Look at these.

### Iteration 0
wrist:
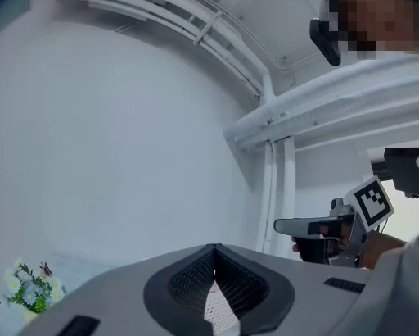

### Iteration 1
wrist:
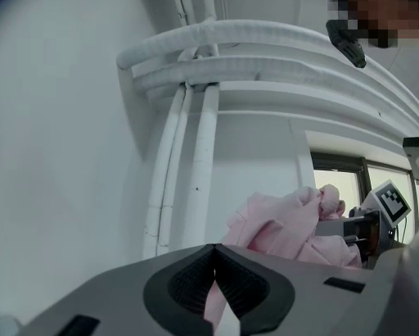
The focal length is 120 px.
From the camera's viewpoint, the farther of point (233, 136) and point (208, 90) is point (233, 136).
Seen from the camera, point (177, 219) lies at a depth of 22 in.
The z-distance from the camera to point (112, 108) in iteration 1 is 18 in.
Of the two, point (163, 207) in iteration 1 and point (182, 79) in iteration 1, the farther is point (182, 79) in iteration 1.
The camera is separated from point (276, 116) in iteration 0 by 34 in.
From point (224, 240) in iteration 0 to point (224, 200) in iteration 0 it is 15 in.
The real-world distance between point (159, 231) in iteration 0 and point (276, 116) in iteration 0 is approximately 47 in.
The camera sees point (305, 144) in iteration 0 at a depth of 41 in.
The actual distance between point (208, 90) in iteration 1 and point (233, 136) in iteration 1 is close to 13 in.
